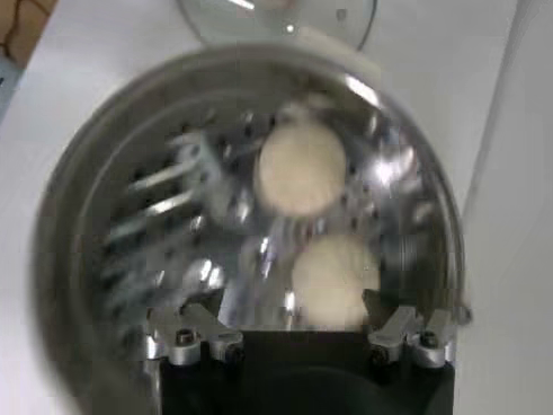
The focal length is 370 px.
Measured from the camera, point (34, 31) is 968 millimeters away.
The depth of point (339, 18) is 506 millimeters.
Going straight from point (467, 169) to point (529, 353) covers 285 millimeters.
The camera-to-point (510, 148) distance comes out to 542 millimeters.
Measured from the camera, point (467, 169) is 549 millimeters away.
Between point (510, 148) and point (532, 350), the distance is 299 millimeters.
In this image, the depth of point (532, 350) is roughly 538 millimeters.
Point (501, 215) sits 536 millimeters from the camera.
